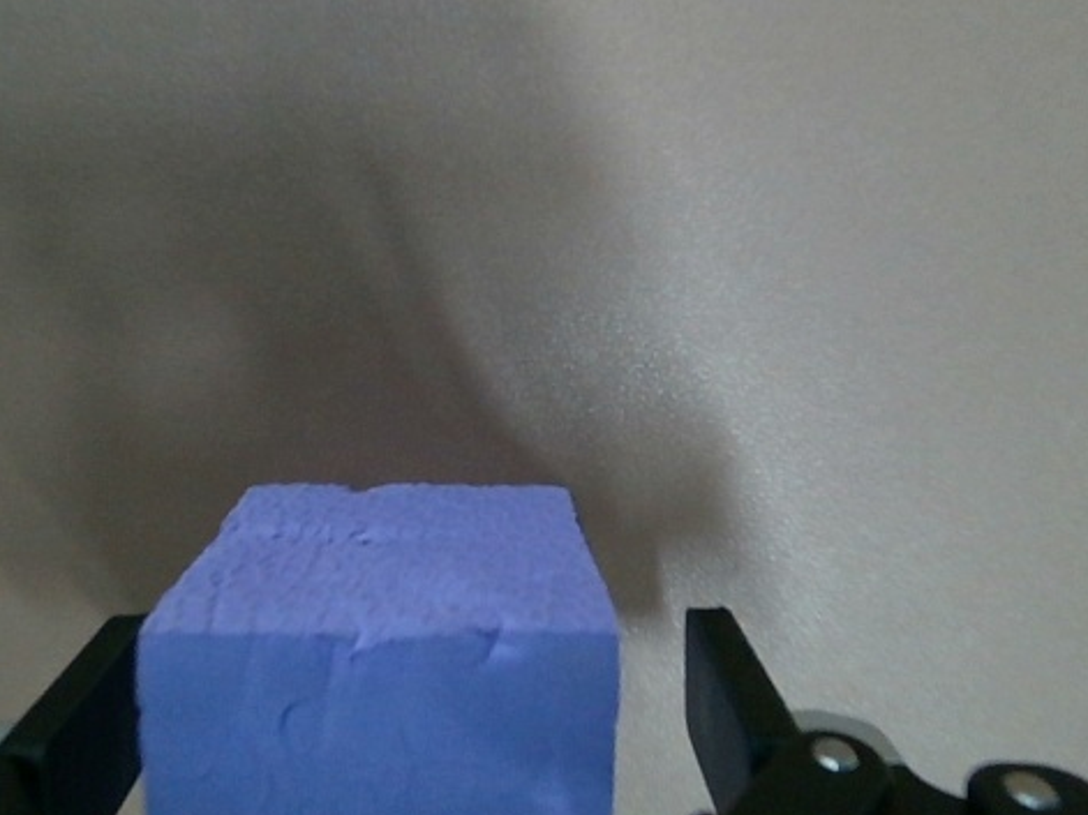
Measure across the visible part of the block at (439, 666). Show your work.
Physical size ~ 5.7 cm
Endpoints: (139, 666), (617, 666)
Apparent size = 617 - 139 = 478 px
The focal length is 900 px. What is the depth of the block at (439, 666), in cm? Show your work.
Depth = focal length * physical size / apparent size = 900 * 5.7 / 478 = 10.7 cm
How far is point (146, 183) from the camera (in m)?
0.16
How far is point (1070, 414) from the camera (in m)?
0.16
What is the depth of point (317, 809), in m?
0.11
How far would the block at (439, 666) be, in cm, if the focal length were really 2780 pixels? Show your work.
Depth = focal length * physical size / apparent size = 2780 * 5.7 / 478 = 33.2 cm
